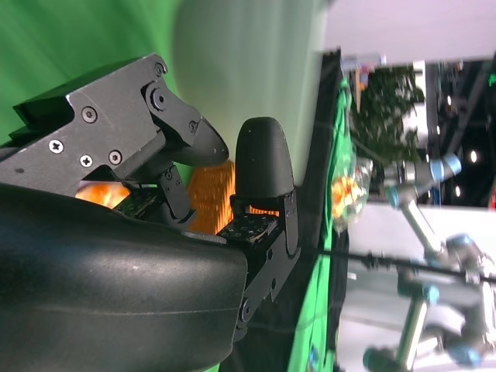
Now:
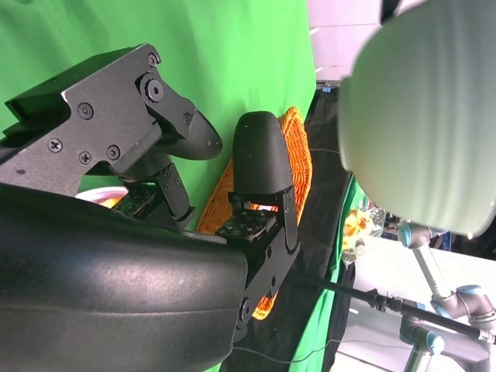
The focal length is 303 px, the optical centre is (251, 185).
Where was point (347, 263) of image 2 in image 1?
[339, 231]
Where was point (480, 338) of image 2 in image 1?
[467, 279]
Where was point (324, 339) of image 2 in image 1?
[325, 304]
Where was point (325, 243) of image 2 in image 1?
[314, 213]
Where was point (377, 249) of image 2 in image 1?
[365, 212]
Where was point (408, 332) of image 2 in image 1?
[404, 287]
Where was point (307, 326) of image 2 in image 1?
[306, 294]
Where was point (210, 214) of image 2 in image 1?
[192, 195]
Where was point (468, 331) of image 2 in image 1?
[456, 275]
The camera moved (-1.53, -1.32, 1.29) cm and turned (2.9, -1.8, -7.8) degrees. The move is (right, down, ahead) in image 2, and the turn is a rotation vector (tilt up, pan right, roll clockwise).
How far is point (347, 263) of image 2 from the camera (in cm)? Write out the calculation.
In image 1: (339, 231)
Lens distortion: small
With the camera's turn undone = (339, 231) rotated by (-2.9, 1.8, 7.8) degrees = (342, 260)
Shift in x = 342 - 347 = -5 px, too small to triangulate
Depth by eye ≈ 107.5 cm
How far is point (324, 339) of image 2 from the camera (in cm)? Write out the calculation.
In image 1: (325, 304)
Lens distortion: small
With the camera's turn undone = (325, 304) rotated by (-2.9, 1.8, 7.8) degrees = (318, 333)
Shift in x = 318 - 324 = -6 px, too small to triangulate
Depth by eye ≈ 95.8 cm
